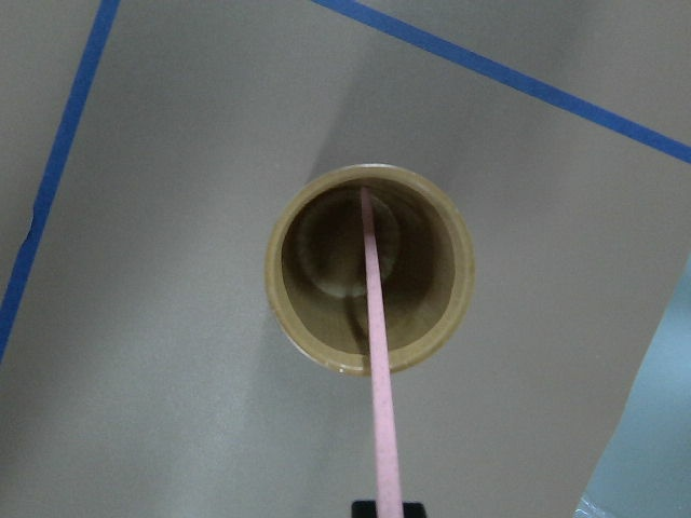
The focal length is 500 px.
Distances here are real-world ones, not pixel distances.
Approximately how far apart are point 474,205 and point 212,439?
22.8cm

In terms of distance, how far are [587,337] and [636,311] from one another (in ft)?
0.121

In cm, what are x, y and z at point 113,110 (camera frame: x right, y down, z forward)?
(-13.9, -8.8, 29.9)

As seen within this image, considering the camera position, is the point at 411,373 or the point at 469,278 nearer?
the point at 469,278

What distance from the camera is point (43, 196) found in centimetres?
30.2

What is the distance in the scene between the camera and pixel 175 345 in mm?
318

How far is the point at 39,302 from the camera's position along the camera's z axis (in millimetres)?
309

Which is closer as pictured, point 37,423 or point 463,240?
point 463,240

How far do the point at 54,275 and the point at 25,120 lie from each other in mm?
94

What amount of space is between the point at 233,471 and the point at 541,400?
0.692ft

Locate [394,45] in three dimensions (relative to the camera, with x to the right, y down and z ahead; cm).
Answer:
(2.9, -12.9, 30.4)

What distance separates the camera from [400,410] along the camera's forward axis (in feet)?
1.089

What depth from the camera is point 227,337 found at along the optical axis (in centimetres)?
32.0

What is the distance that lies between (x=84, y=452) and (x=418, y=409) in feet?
0.718

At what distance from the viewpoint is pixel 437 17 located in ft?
0.995

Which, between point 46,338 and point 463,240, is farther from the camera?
point 46,338

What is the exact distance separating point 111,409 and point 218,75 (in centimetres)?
22.1

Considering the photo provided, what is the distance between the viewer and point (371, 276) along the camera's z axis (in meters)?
0.210

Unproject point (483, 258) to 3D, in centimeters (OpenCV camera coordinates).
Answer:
(8.8, 0.1, 32.3)

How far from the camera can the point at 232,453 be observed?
329 mm

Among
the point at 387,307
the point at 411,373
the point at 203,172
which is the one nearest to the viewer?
the point at 387,307

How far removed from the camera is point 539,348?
33.3 cm

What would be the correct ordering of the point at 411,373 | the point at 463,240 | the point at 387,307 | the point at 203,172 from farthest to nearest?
the point at 411,373
the point at 203,172
the point at 387,307
the point at 463,240
